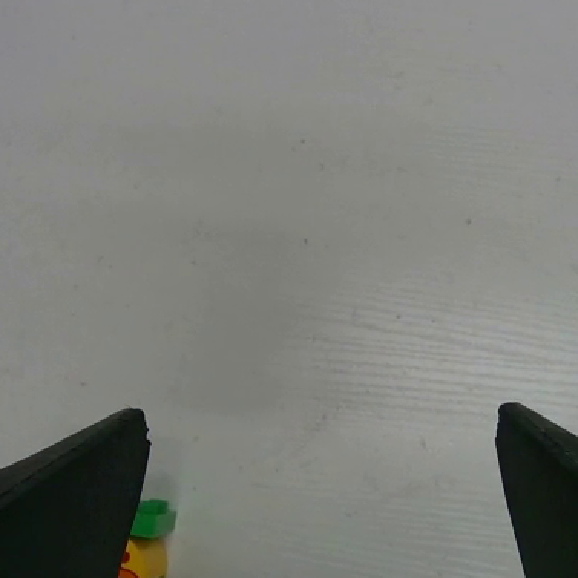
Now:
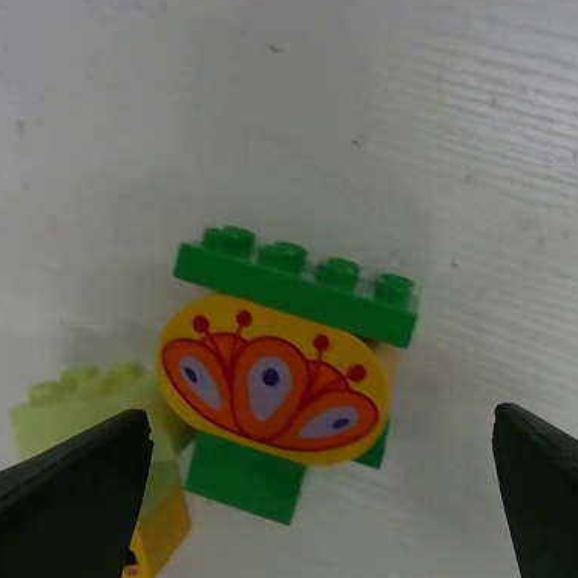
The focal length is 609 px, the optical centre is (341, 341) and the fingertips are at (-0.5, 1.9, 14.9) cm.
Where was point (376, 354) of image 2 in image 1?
[136, 545]
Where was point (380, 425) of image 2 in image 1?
out of view
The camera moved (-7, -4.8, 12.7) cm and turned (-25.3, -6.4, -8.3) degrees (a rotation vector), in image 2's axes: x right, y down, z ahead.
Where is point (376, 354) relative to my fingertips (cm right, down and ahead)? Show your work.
In image 1: (136, 545)
Lens distortion: small
Corrected for the turn = (136, 545) rotated by (25.3, 6.4, 8.3) degrees = (209, 243)
Shift in x = 209 - 376 = -167 px
Pixels from centre = 209 - 341 = -132 px
Depth = (focal length * move right - pixels from centre * move ahead) / shift = (609 * (-7) - (-132) * 12.7) / (-167) = (-4263 - (-1676.4)) / (-167) = -2586.6 / (-167) = 15.5 cm
Right of the camera = (x - centre x) * depth / focal length = (376 - 341) * 15.5 / 609 = 0.9 cm
Down from the camera = (y - centre y) * depth / focal length = (354 - 341) * 15.5 / 609 = 0.3 cm
From the fingertips = (right, down, depth) - fingertips = (0.9, 0.3, 15.5) - (-0.5, 1.9, 14.9) = (1.4, -1.6, 0.6) cm
Would the fingertips close on that exact spot? no
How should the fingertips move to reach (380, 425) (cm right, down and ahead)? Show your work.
In image 1: out of view, so can't triangulate
Estimated depth ~ 15.5 cm
Right of the camera = (x - centre x) * depth / focal length = (380 - 341) * 15.5 / 609 = 1.0 cm
Down from the camera = (y - centre y) * depth / focal length = (425 - 341) * 15.5 / 609 = 2.1 cm
From the fingertips = (right, down, depth) - fingertips = (1.0, 2.1, 15.5) - (-0.5, 1.9, 14.9) = (1.5, 0.2, 0.6) cm
Would the fingertips close on that exact spot? yes
